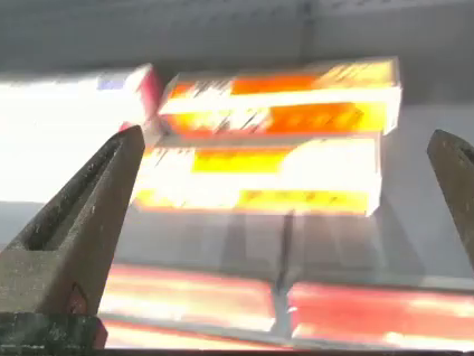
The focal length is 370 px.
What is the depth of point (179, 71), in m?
0.407
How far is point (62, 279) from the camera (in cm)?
7.4
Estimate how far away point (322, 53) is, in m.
0.372
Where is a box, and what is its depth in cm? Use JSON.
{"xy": [325, 99], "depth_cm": 28.2}
